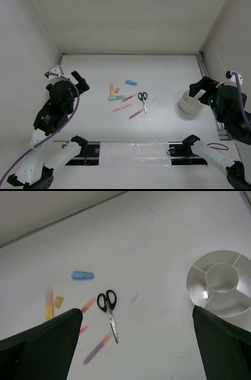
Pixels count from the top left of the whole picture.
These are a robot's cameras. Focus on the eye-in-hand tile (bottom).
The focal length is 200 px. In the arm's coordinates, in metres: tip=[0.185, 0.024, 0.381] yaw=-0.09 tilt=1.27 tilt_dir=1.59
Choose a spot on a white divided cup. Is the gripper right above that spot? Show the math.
White divided cup: at (224, 283)
Spot straight below the gripper: (192, 347)
Offset right in the picture ≈ 0.087 m
Offset up in the picture ≈ 0.115 m
Picture right, in the arm's axes = (cos(yaw), sin(yaw)) = (cos(-0.09), sin(-0.09)) = (0.996, -0.090)
Picture up, in the arm's axes = (-sin(yaw), cos(yaw)) = (0.090, 0.996)
Move = offset right * picture right + offset up * picture up = 0.087 * (0.996, -0.090) + 0.115 * (0.090, 0.996) = (0.097, 0.107) m
New position = tip + move = (0.185, 0.024) + (0.097, 0.107) = (0.282, 0.131) m
Distance to move = sqrt(0.097^2 + 0.107^2) = 0.144 m
Lined up (within 0.02 m)? 0.144 >= 0.02, so no
